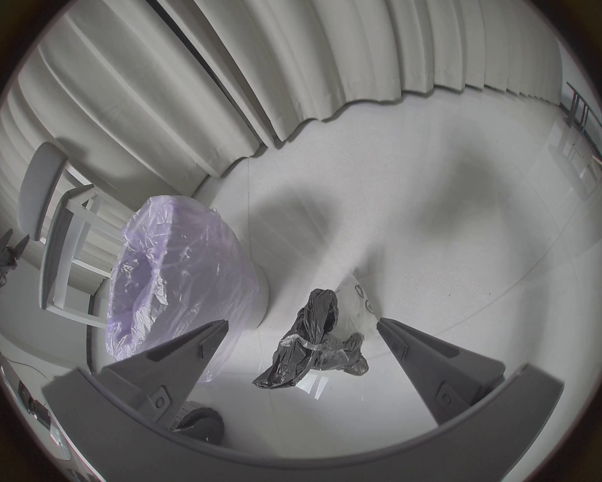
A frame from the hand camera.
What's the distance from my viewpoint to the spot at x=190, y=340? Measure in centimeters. That's 5.6 cm.
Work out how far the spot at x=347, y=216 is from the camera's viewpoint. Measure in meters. The spot at x=347, y=216 sits about 0.342 m away.
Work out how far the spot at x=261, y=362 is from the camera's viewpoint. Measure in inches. About 10.8 in from the camera.
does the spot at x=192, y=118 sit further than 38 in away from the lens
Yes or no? No
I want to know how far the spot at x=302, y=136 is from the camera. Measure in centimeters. Maybe 54.7 cm.
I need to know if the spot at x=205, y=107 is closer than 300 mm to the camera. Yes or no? No
